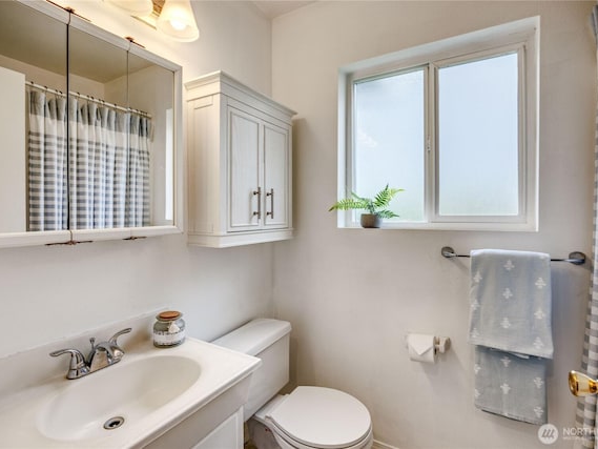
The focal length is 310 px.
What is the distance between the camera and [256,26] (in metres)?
1.86

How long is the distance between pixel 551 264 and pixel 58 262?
1866 millimetres

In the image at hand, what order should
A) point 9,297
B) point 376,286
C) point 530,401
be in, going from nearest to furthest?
point 9,297 → point 530,401 → point 376,286

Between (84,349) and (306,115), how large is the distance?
157 centimetres

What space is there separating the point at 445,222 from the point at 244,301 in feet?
3.86

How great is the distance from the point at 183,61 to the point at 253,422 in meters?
1.76

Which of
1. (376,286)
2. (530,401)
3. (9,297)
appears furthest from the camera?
(376,286)

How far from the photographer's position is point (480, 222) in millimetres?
1513

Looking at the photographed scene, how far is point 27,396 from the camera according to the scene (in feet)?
2.96

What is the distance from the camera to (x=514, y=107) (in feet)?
4.73

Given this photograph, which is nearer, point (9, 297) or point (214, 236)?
point (9, 297)

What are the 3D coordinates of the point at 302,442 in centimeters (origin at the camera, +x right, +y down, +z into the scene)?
(1, 89, 127)

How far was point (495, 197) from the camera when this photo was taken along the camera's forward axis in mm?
1491

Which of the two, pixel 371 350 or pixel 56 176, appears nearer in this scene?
pixel 56 176

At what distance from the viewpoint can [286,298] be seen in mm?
1965

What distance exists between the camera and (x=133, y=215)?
113 cm

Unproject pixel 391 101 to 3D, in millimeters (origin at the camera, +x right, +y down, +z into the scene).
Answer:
(526, -700, 1750)

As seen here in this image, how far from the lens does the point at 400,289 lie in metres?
1.61

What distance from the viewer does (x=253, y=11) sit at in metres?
1.83

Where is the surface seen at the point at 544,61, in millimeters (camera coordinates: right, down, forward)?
(1029, -682, 1288)

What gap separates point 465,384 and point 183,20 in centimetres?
202

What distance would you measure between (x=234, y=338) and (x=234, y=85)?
1.21 metres

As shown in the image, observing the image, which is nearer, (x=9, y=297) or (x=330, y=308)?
(x=9, y=297)
